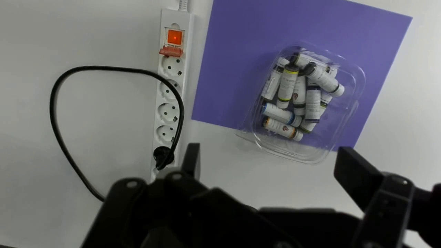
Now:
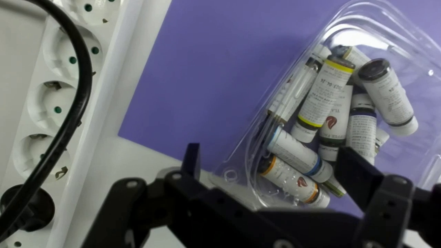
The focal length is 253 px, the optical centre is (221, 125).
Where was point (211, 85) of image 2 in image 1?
[230, 87]
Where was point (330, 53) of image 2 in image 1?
[288, 61]
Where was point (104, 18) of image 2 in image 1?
[178, 71]
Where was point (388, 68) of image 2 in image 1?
[315, 67]
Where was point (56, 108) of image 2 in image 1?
[164, 112]
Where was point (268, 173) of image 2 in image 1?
[266, 126]
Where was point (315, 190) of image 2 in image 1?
[294, 131]
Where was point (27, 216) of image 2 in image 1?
[165, 158]
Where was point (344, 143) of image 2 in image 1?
[304, 105]
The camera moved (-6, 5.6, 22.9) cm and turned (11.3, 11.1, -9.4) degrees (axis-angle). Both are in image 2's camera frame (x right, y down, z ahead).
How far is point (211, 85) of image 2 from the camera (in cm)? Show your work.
In image 1: (230, 87)
Lens distortion: small
With the camera's turn undone = (230, 87) rotated by (-11.3, -11.1, 9.4) degrees = (183, 135)
Parallax in y = 135 − 85 = 50 px
Pixels from centre = 135 − 125 = 10 px
Depth = (focal length × move down − pixels from centre × move ahead) / parallax = (253 × 5.6 − 10 × 22.9) / 50 = (1416.8 − 229) / 50 = 1187.8 / 50 = 23.8 cm
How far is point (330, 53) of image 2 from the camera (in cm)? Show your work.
In image 1: (288, 61)
Lens distortion: small
With the camera's turn undone = (288, 61) rotated by (-11.3, -11.1, 9.4) degrees = (241, 120)
Parallax in x = 241 − 330 = -89 px
Pixels from centre = 241 − 221 = 20 px
Depth = (focal length × move right − pixels from centre × move ahead) / parallax = (253 × (-6) − 20 × 22.9) / (-89) = (-1518 − 458) / (-89) = -1976 / (-89) = 22.2 cm
